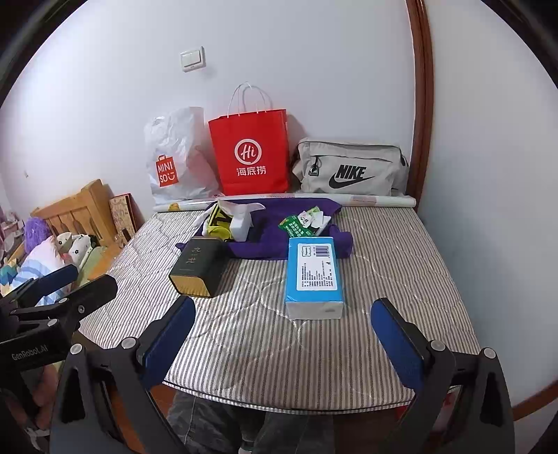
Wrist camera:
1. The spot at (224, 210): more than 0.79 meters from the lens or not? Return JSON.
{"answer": false}
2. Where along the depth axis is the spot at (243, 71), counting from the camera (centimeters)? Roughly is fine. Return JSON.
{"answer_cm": 55}
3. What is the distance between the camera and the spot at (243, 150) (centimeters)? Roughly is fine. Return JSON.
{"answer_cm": 62}
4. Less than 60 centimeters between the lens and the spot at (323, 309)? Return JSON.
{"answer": true}
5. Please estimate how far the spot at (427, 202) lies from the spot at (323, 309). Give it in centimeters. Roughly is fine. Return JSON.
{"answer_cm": 65}
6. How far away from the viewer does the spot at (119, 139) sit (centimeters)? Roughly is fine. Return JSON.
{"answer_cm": 68}
